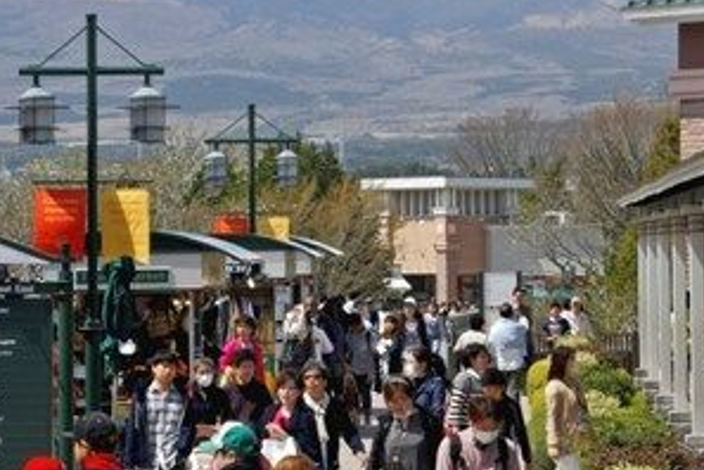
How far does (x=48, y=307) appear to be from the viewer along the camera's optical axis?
74.9 feet

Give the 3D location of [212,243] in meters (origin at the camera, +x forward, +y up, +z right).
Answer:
(37.28, -0.10, -1.72)

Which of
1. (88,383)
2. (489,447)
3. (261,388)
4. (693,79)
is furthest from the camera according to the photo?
(693,79)

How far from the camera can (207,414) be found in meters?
22.2

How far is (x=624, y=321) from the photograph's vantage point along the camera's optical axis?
61.9 meters

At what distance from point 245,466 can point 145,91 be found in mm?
15618

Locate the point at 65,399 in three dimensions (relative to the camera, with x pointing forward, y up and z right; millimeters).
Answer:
(25276, -1369, -2385)

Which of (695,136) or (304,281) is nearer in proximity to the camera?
(695,136)

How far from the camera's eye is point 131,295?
105 ft

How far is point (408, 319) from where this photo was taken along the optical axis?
41.6m

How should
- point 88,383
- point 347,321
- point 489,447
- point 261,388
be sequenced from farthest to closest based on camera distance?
point 347,321
point 88,383
point 261,388
point 489,447

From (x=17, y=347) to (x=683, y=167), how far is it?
8.51 metres

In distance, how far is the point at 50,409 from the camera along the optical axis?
2280 cm

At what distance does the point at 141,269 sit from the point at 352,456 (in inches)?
154

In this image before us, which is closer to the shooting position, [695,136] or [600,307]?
[695,136]

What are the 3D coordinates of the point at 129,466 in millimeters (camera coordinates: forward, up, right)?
(22232, -1690, -1629)

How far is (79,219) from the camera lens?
3121 cm

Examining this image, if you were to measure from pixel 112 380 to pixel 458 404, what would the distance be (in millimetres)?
9650

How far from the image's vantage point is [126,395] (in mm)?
28744

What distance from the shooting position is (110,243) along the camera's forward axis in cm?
3023

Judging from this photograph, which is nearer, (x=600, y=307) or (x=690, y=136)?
(x=690, y=136)

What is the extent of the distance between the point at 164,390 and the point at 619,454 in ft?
11.1

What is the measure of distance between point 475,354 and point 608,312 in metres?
40.6
